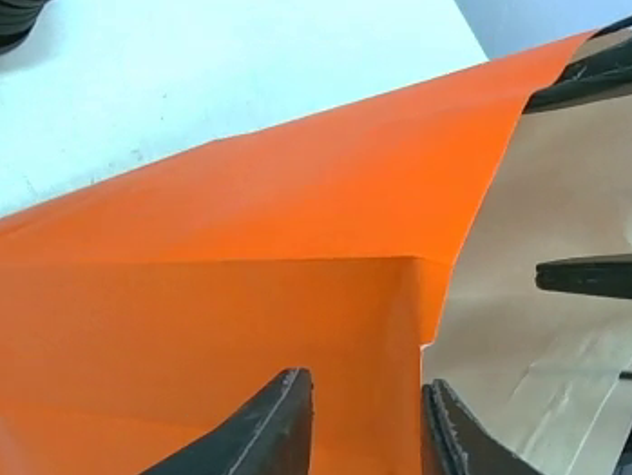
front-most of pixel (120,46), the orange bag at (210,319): orange bag at (210,319)
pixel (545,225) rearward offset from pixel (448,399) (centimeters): 20
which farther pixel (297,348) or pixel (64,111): pixel (64,111)
